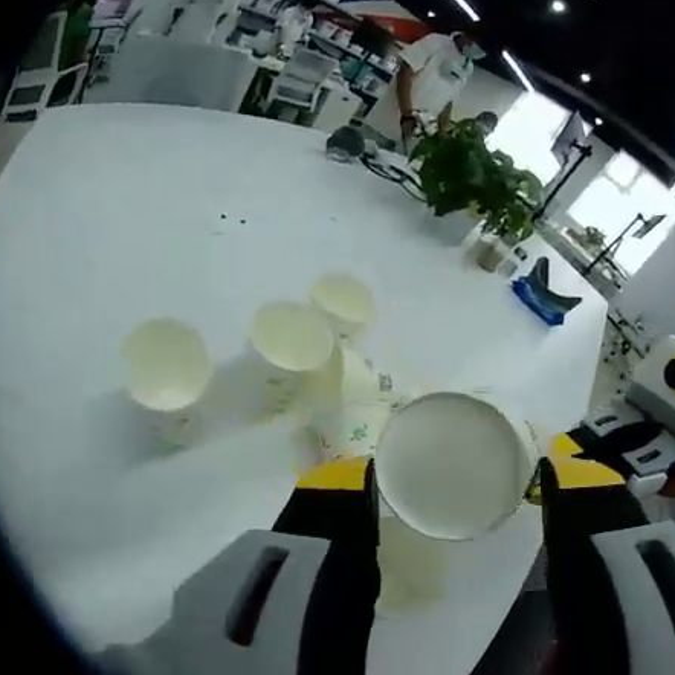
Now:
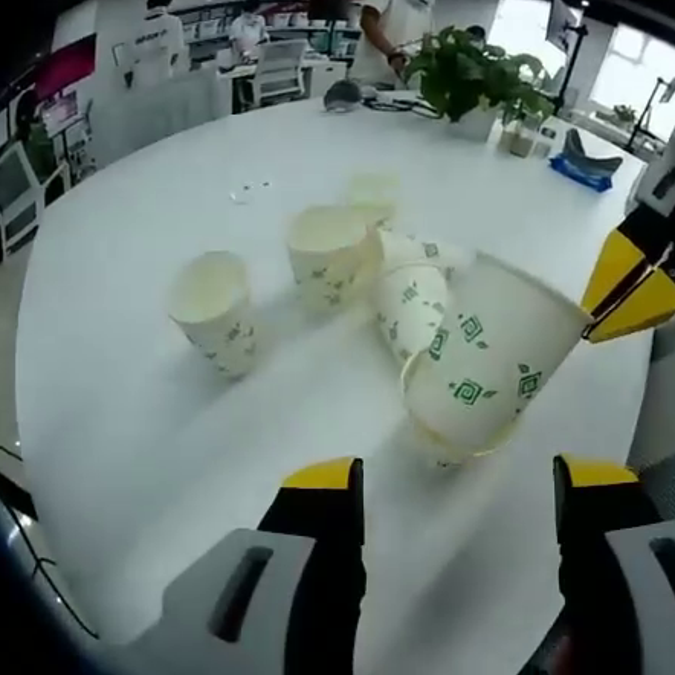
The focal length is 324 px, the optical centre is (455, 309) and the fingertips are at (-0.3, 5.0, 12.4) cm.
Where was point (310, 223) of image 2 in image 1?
[278, 321]
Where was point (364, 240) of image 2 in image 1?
[325, 363]
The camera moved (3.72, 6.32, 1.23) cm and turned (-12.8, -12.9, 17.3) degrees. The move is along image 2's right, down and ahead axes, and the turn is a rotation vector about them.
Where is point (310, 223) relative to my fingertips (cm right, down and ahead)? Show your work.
Same point in image 1: (278, 321)
Lens distortion: too large to triangulate
Depth by eye ≈ 24.7 cm
Right of the camera ≈ -12.2 cm
Down from the camera ≈ -7.2 cm
Offset = (right, down, depth) - fingertips = (-12.2, -7.2, 24.7) - (-0.3, 5.0, 12.4) = (-11.9, -12.2, 12.3) cm
Would the fingertips close on that exact spot? no
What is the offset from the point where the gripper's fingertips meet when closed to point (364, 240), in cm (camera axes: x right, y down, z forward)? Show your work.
Same point in image 1: (325, 363)
Lens distortion: too large to triangulate
Depth by eye ≈ 25.2 cm
Right of the camera ≈ -7.5 cm
Down from the camera ≈ -5.6 cm
Offset = (right, down, depth) - fingertips = (-7.5, -5.6, 25.2) - (-0.3, 5.0, 12.4) = (-7.2, -10.6, 12.8) cm
Would the fingertips close on that exact spot? no
